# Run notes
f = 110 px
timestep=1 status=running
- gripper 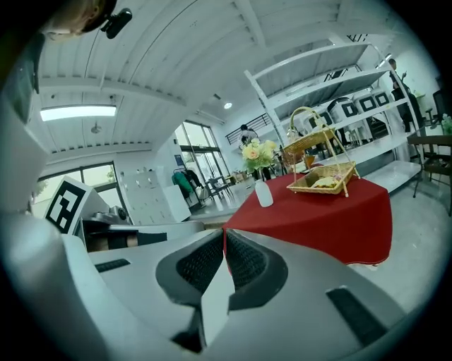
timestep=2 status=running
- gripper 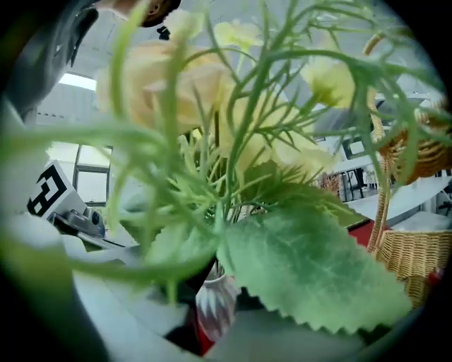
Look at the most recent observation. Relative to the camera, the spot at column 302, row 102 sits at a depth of 0.88 metres.
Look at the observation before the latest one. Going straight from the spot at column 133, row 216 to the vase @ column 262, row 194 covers 2.61 metres.
